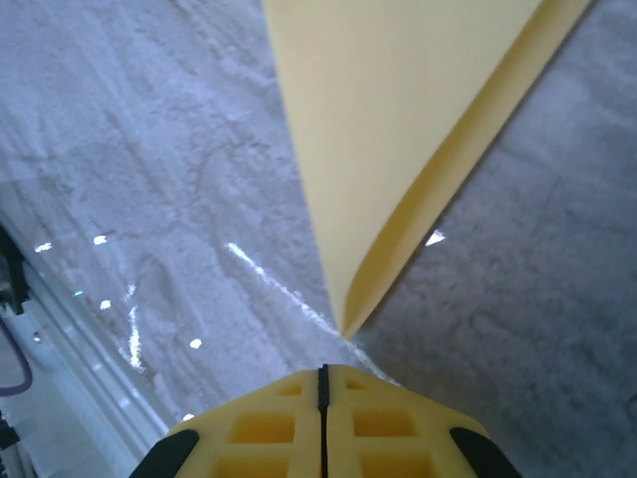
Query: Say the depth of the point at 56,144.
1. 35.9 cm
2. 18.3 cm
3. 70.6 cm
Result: 2.
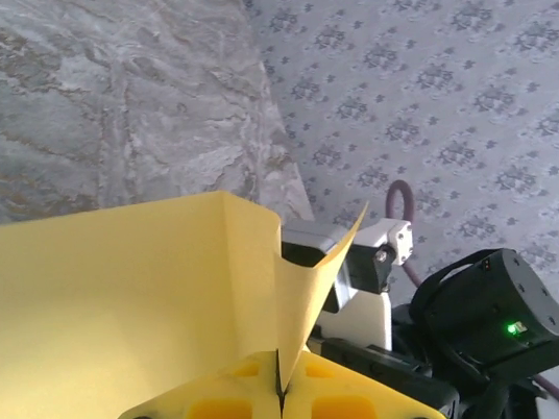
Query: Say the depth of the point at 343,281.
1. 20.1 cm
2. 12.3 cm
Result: 1.
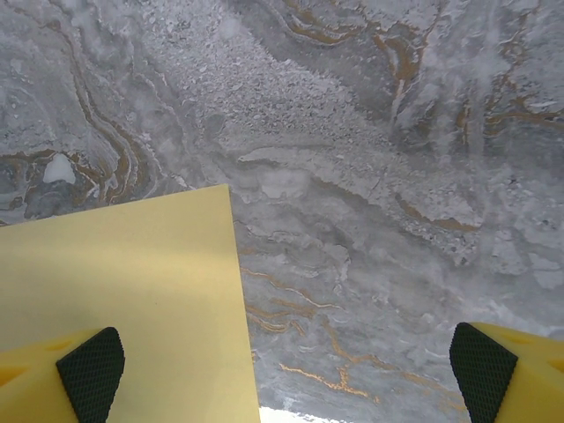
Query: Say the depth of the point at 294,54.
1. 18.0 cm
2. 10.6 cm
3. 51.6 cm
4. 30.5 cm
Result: 1.
